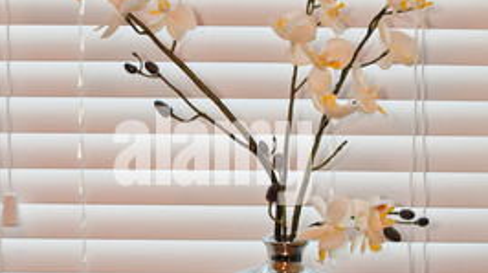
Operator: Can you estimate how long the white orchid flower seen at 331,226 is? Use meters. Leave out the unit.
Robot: 0.07
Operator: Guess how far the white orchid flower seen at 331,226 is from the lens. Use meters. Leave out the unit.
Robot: 1.56
